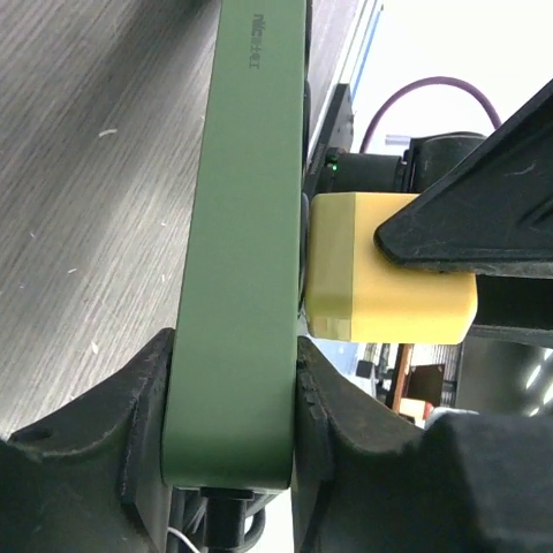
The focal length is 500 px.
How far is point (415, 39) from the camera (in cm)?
62.1
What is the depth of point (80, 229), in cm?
16.5
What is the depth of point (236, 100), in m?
0.138
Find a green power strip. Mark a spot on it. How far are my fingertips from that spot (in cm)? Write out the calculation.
Where the fingertips would meet: at (227, 339), depth ≈ 14.9 cm
Green power strip: at (227, 437), depth ≈ 10.6 cm
Forward = object depth - fingertip depth = 10.6 - 14.9 = -4.3 cm
Right of the fingertips ≈ 0.1 cm
Down from the fingertips ≈ 1.6 cm
Straight-line distance = sqrt(forward^2 + right^2 + down^2) = sqrt((-4.3)^2 + 0.1^2 + 1.6^2) = 4.6 cm
